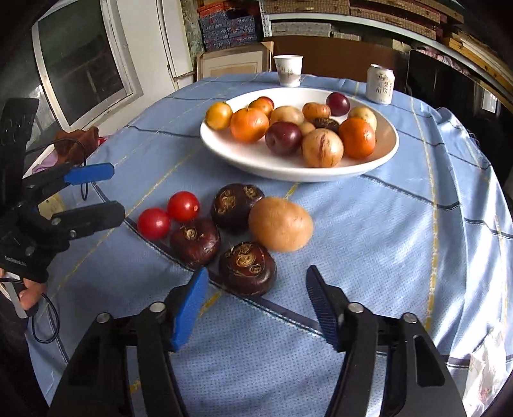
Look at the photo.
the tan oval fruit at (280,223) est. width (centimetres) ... 4.5
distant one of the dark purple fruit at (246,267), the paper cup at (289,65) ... paper cup
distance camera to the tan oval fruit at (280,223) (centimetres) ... 12.4
